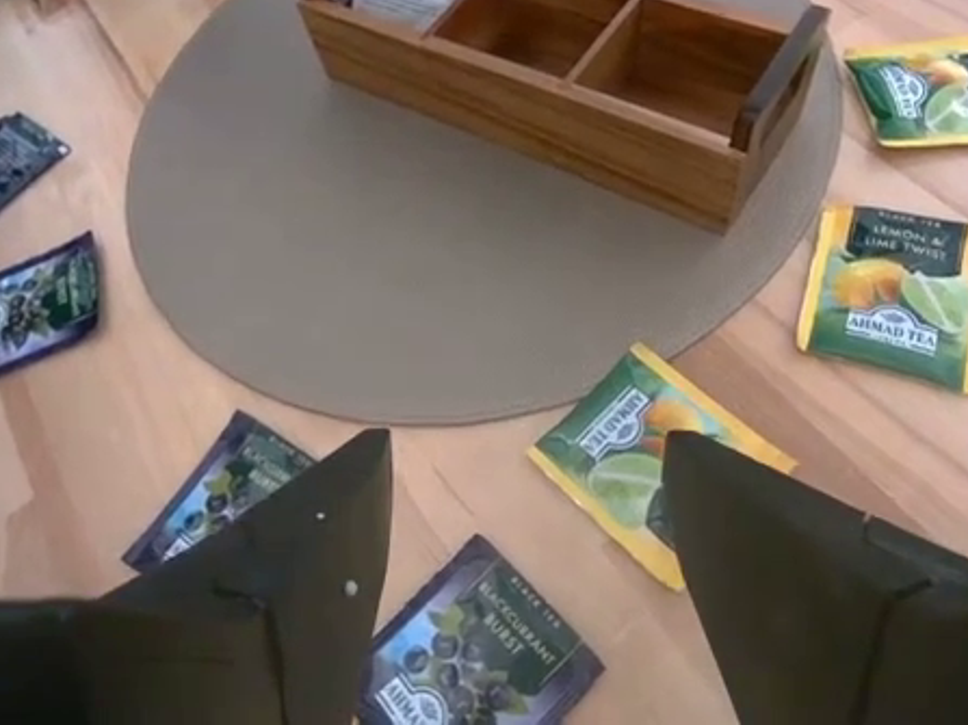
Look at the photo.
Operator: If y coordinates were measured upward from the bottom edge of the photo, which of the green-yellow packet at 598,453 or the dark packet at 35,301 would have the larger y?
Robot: the dark packet
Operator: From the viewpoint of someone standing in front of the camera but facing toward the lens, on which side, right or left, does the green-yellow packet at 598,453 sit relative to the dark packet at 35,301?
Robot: left
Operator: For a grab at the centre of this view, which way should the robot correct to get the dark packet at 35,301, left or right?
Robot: left
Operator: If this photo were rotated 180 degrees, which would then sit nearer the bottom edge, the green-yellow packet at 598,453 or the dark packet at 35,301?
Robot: the dark packet
